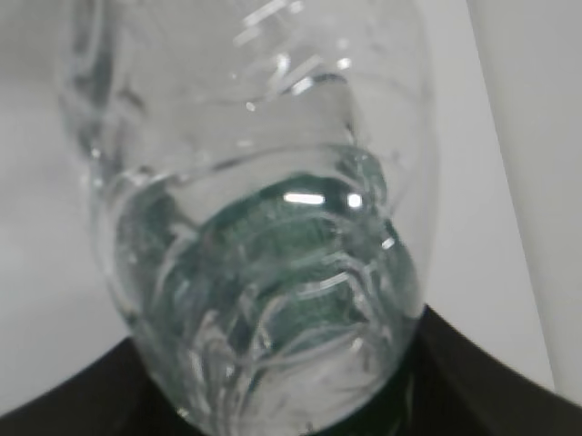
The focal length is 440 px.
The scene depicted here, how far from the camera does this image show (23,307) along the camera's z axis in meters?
0.20

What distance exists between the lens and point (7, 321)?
20.1 centimetres

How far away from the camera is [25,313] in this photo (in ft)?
0.67

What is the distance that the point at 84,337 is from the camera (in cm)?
21.5

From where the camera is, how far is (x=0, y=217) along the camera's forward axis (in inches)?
7.83

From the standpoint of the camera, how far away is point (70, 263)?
0.21 m
